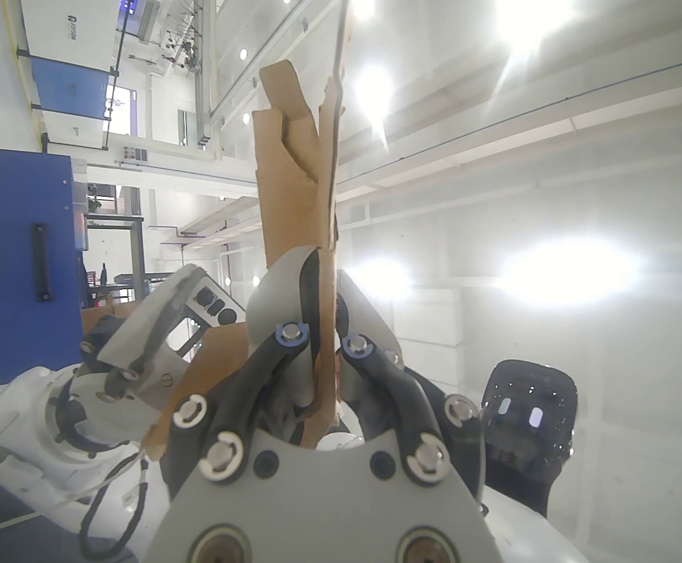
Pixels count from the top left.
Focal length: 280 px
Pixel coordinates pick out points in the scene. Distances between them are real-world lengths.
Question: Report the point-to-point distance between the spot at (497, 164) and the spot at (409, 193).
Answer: The distance is about 1.83 m.

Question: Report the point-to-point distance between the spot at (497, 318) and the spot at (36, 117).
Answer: The distance is about 8.48 m.

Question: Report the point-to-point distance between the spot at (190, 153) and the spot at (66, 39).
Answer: The distance is about 3.48 m.

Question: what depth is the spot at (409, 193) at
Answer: About 6.02 m from the camera.

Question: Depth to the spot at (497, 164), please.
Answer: 4.57 m.

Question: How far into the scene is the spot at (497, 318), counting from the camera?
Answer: I'd estimate 4.97 m.

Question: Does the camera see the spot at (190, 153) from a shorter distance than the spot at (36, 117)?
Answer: No.

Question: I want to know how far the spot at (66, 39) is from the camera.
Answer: Somewhere near 2.65 m.

